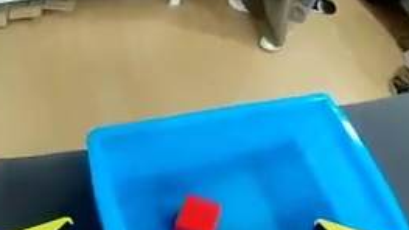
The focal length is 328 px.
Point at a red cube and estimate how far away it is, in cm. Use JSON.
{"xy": [196, 220], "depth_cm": 23.4}
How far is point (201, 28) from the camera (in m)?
1.645
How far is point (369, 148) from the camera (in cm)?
36.0
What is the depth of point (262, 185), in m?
0.299
